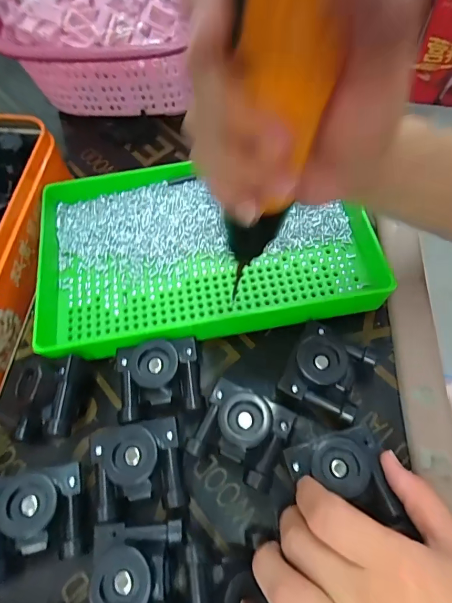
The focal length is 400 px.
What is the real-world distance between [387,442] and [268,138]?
0.21 m

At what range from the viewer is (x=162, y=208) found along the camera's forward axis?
32.6 cm

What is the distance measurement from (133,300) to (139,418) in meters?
0.09

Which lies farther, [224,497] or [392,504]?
[224,497]

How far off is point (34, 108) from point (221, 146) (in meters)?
0.38

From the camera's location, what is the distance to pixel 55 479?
236mm

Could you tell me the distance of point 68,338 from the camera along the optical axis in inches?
11.47

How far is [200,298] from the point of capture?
300 millimetres

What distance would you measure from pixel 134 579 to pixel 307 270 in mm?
224

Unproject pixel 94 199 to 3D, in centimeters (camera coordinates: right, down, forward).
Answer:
(-11.1, -8.6, 33.7)

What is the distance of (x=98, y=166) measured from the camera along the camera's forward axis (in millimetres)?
386

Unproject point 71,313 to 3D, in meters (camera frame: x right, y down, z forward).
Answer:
(-0.116, 0.009, 0.300)

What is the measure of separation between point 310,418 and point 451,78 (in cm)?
161.4

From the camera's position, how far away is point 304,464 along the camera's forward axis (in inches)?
8.99

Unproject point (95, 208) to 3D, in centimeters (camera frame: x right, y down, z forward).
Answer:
(-10.9, -7.8, 33.3)

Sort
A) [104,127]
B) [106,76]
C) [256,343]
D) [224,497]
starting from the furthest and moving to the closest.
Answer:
[104,127]
[106,76]
[256,343]
[224,497]

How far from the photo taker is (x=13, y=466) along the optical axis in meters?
0.26

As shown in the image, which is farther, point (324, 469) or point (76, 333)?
point (76, 333)

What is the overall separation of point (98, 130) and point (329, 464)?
375 millimetres

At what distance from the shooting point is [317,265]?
308 millimetres

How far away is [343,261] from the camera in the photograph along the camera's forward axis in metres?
0.31

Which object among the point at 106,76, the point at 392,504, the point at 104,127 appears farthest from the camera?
the point at 104,127

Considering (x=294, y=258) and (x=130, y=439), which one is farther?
(x=294, y=258)
